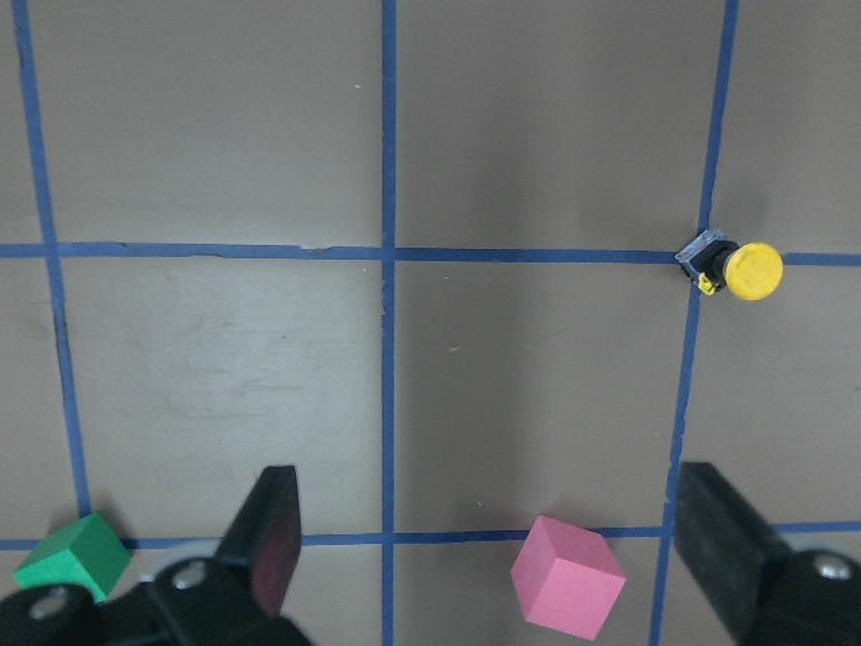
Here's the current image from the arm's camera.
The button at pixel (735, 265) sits 12.6 inches from the gripper's fingertips.
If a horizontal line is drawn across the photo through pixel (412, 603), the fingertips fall above it.
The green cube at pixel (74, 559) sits 17.1 inches from the gripper's fingertips.
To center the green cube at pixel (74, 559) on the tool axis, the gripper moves 11.3 inches left and 7.7 inches down.
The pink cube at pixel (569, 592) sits 14.6 inches from the gripper's fingertips.
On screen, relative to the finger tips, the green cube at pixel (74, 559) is lower.
